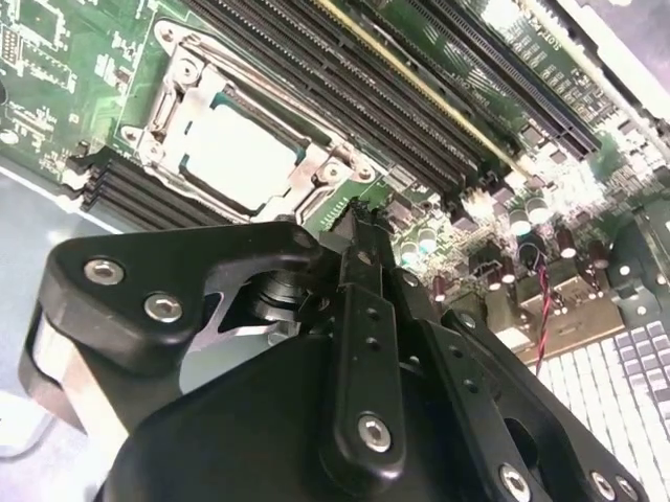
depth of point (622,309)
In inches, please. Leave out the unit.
6.8
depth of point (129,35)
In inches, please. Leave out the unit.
6.2
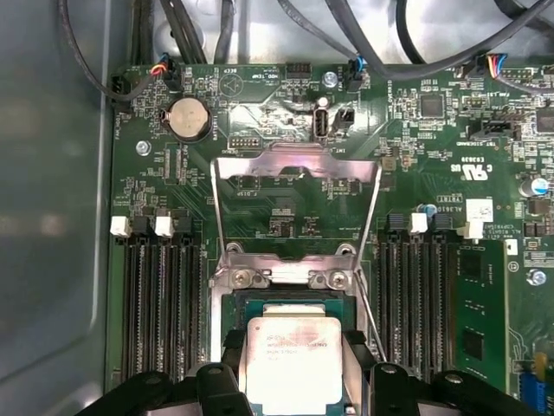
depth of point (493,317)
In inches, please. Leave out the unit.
5.4
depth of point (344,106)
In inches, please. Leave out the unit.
6.8
